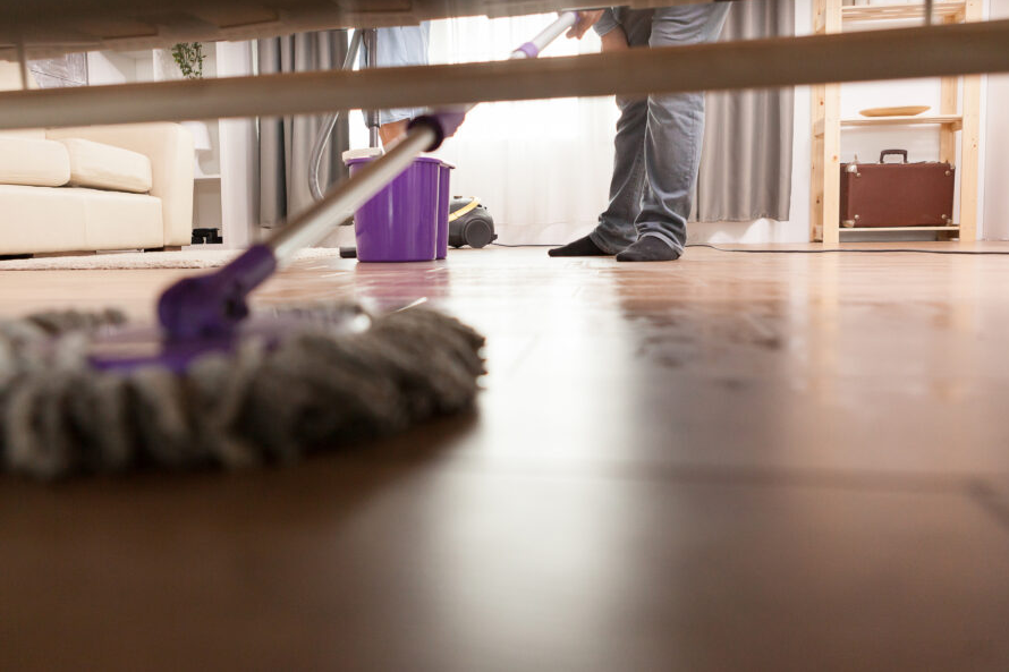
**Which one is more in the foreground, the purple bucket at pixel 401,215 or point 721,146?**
purple bucket at pixel 401,215

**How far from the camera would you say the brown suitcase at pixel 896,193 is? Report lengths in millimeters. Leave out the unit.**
4237

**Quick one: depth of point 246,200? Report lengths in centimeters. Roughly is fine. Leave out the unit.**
508

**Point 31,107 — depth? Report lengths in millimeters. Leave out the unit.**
1304

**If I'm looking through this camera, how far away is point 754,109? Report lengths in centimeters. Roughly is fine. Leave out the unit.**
439

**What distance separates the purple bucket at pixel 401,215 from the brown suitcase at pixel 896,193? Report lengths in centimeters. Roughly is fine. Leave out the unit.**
239

